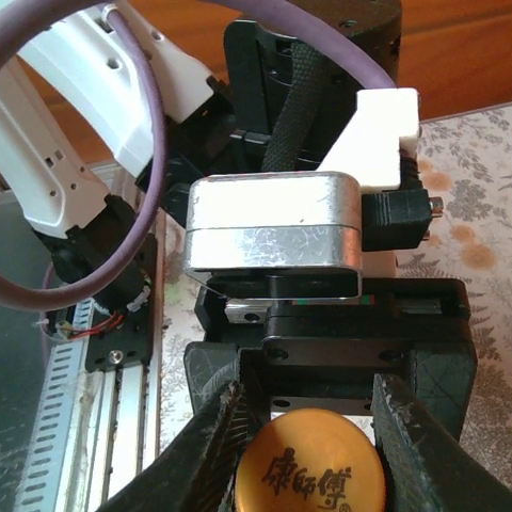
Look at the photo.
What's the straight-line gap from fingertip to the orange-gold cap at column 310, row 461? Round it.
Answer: Looks like 2 cm.
